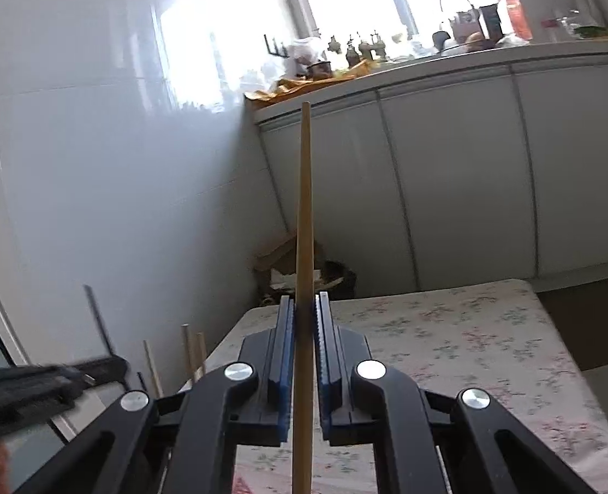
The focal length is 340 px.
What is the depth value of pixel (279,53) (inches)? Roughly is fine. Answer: 49 in
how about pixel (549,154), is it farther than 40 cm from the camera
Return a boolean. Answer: True
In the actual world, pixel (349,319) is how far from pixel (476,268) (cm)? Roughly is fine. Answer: 56 cm
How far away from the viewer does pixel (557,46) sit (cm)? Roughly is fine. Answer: 59 cm
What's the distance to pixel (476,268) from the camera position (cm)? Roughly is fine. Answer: 94 cm
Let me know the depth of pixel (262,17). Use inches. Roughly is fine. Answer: 45 in
